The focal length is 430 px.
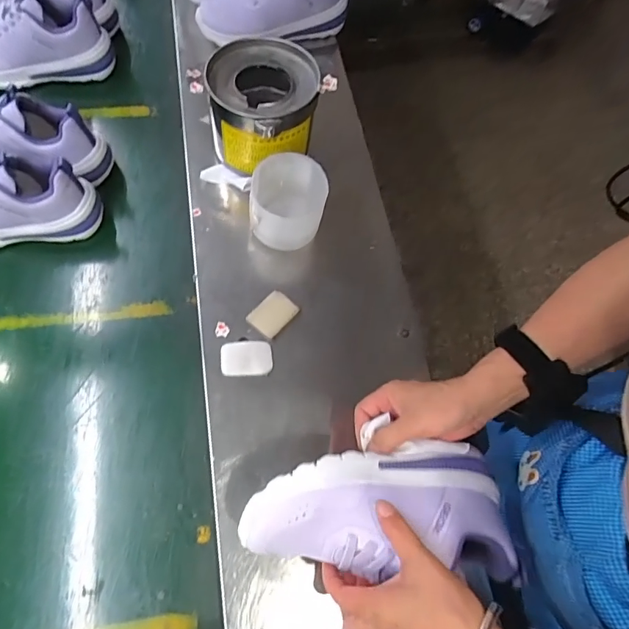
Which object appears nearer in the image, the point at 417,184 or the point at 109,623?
the point at 109,623

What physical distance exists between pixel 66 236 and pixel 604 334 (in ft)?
1.959

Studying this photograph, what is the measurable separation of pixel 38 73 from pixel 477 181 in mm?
1448

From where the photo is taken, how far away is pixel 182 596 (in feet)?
1.400

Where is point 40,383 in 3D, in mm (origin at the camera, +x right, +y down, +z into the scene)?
(-328, 82, 486)

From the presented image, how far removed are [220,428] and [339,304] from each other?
8.29 inches

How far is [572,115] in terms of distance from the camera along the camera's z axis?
5.562 feet

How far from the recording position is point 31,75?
61.8 cm

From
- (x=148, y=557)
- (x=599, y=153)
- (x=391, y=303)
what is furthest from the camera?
(x=599, y=153)

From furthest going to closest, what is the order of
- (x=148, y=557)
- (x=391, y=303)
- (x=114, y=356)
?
(x=391, y=303) → (x=114, y=356) → (x=148, y=557)

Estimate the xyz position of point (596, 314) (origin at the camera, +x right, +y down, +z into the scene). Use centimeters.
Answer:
(22.5, 0.0, 37.2)

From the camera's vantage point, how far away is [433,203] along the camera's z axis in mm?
1554

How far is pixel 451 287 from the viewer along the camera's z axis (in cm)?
138.4

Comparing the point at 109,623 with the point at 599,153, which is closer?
the point at 109,623

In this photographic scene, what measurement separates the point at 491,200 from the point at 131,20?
130.3cm

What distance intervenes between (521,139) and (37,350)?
5.836 ft

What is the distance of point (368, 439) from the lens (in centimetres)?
41.2

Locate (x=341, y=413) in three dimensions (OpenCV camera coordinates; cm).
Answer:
(2.9, 11.3, 50.1)

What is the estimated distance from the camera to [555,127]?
1.703m

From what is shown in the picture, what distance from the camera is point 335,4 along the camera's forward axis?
0.679 metres

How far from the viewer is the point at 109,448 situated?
1.545 ft

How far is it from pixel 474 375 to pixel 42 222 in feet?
1.707

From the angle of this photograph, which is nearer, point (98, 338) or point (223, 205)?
point (98, 338)
